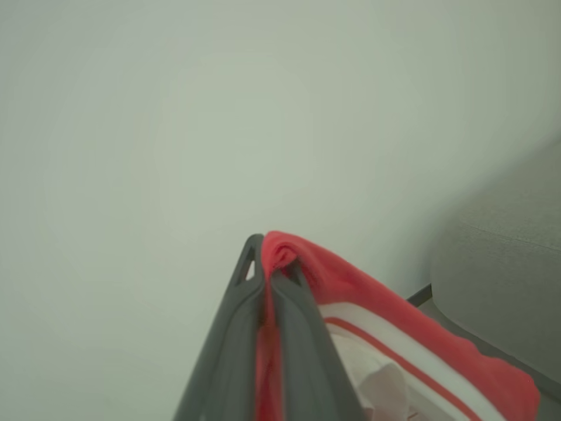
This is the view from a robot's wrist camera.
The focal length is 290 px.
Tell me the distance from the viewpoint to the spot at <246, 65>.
About 15.6 inches.
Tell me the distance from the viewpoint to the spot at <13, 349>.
About 14.3 inches.
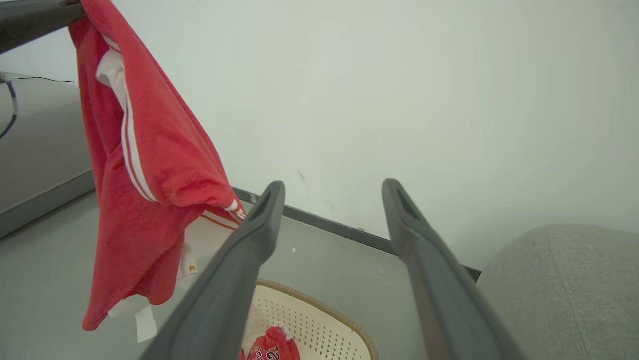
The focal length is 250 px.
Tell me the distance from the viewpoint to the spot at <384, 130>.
About 19.8 inches.
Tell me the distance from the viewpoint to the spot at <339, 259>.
About 26.2 inches.
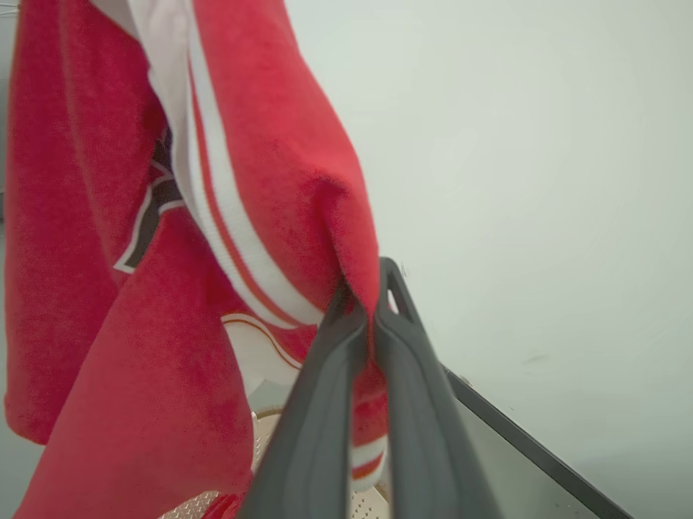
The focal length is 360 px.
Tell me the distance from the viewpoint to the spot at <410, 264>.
About 25.2 inches.
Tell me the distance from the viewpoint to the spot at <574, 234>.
About 16.7 inches.
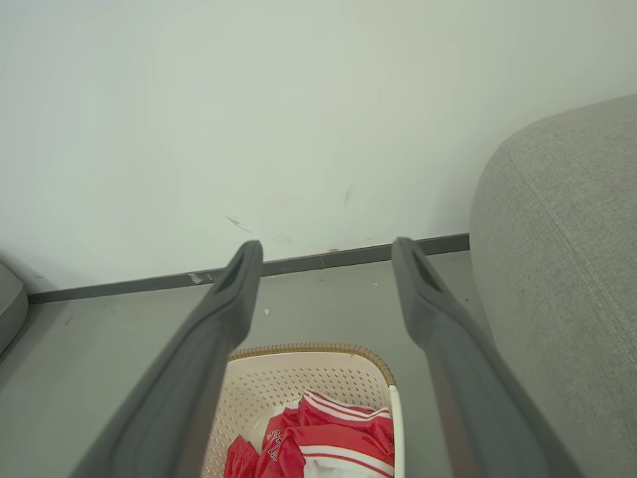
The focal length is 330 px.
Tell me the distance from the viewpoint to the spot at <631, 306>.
About 7.5 inches.
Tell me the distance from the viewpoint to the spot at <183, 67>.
About 19.1 inches.
